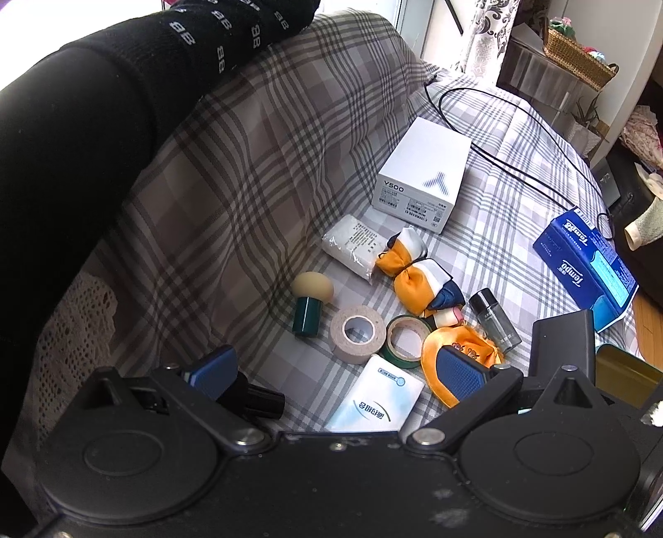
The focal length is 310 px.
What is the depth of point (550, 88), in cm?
64.9
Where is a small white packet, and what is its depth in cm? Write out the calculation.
Location: (351, 241)
Edges: (330, 228), (376, 259)
Size in pixels = sqrt((376 - 330)^2 + (259 - 228)^2) = 55 px
Real size: about 5.5 cm
Depth = focal length * real size / size in pixels = 310 * 5.5 / 55 = 31.0 cm
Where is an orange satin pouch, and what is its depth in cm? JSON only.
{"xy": [463, 337], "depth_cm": 24.5}
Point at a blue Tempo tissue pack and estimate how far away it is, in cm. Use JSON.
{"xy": [572, 247], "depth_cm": 30.6}
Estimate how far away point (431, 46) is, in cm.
103.2
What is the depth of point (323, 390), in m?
0.248
